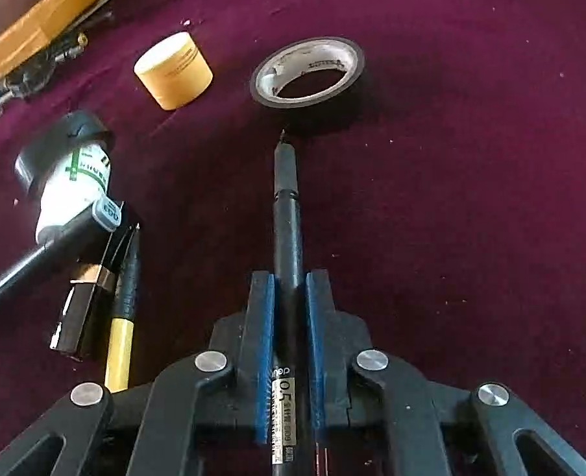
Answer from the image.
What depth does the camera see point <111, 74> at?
In this image, the depth of point <111, 74> is roughly 11.6 in.
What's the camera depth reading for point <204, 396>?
The depth of point <204, 396> is 3.0 in.
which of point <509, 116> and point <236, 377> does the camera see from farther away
When point <509, 116> and point <236, 377> are compared by camera distance, the farther is point <509, 116>.
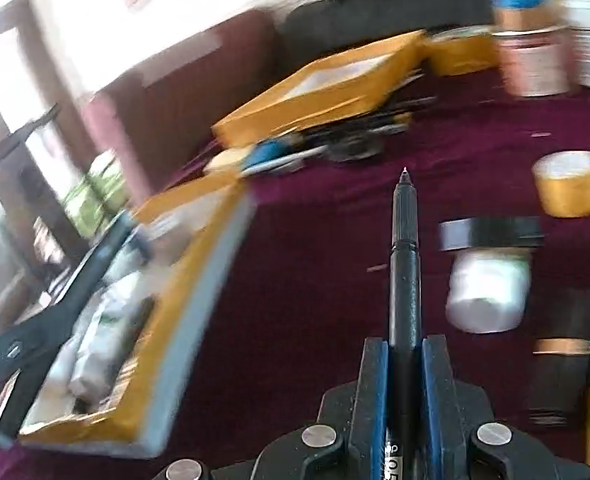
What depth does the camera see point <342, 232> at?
In this image, the depth of point <342, 232> is roughly 13.9 in.
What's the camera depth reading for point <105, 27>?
The depth of point <105, 27> is 100.4 in.
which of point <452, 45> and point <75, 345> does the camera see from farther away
When point <452, 45> and point <75, 345> are compared by camera distance, the farther is point <452, 45>.
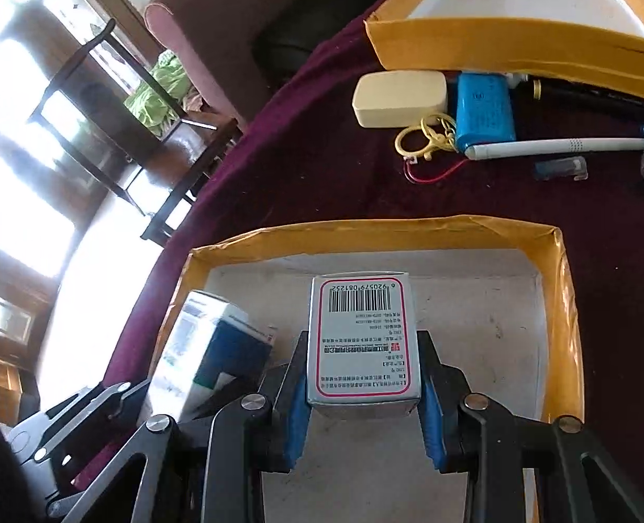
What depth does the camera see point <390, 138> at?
In this image, the depth of point <390, 138> is roughly 7.6 in.
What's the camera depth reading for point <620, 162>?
The depth of point <620, 162> is 4.7 in.
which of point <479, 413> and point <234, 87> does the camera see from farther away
When point <479, 413> and point <234, 87> are compared by camera distance, the farther is point <234, 87>.
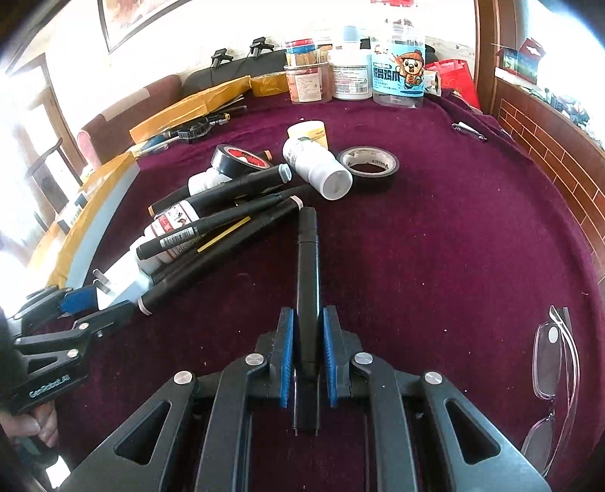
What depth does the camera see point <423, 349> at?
In this image, the depth of point <423, 349> is roughly 4.3 in.
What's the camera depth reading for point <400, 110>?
The depth of point <400, 110> is 12.5 in.
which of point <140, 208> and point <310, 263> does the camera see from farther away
When point <140, 208> and point <310, 263> are compared by camera distance, the farther is point <140, 208>.
